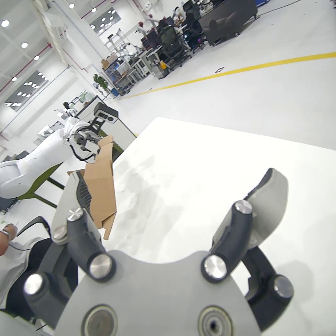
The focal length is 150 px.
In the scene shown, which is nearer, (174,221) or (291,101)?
(174,221)

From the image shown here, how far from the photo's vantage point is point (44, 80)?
4322mm

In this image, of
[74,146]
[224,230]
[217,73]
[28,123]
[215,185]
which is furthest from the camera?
[28,123]

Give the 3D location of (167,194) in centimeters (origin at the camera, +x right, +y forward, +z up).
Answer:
(-0.1, 40.7, -6.8)

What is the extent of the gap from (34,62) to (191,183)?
254.88 inches

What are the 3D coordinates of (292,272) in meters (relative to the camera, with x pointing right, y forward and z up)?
(0.157, 0.180, -0.133)

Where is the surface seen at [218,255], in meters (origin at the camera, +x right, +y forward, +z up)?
(0.021, 0.062, -0.036)

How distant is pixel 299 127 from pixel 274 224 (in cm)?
121.6

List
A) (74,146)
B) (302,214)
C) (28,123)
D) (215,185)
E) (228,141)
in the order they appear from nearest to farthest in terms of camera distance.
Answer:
(302,214), (215,185), (228,141), (74,146), (28,123)

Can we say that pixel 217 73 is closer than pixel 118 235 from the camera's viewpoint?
No

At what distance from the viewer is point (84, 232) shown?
70 millimetres

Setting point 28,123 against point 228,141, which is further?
point 28,123

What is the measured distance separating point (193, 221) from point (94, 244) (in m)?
0.271

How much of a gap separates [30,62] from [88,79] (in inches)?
71.28

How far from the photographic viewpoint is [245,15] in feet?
7.264

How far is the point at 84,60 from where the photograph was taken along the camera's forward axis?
13.803 feet

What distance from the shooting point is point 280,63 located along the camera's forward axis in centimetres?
140.6

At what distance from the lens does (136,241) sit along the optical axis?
1.238 feet

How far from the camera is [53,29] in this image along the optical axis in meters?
3.302

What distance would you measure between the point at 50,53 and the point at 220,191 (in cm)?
648.9

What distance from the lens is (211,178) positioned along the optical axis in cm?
34.6

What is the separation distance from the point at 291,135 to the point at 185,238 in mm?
1059

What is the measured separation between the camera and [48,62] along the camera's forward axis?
4252 millimetres
